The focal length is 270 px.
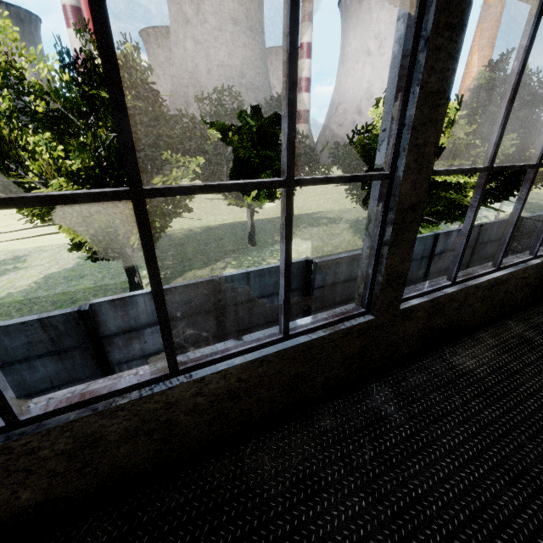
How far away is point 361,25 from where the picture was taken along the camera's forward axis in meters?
74.9

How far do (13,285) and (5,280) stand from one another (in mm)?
1141

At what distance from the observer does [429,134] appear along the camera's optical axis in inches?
81.1

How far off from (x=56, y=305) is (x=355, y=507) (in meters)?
15.3

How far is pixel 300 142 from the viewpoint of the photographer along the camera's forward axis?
65.7 feet

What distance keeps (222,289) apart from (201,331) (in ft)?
4.39

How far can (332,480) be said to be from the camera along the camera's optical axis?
221 centimetres

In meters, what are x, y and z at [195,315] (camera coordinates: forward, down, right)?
(7.23, 1.16, -2.02)

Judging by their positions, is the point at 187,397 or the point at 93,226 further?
the point at 93,226

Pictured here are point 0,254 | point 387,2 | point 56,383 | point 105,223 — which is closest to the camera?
point 56,383

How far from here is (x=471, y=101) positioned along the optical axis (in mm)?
10398

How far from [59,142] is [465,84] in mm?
73384

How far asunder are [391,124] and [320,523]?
297cm

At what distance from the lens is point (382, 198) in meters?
2.24

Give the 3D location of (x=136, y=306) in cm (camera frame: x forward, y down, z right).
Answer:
(643, 83, -321)

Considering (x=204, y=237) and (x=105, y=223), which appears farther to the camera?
(x=204, y=237)

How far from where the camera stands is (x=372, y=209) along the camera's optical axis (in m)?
2.45

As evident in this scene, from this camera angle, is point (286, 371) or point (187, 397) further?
point (286, 371)

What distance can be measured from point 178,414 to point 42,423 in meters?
0.82

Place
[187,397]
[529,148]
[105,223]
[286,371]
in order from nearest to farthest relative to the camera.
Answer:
[187,397] < [286,371] < [105,223] < [529,148]

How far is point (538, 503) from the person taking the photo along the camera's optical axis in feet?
6.77

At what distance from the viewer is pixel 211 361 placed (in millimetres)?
2088

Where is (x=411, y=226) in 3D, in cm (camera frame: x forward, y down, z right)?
(239, -39, 124)
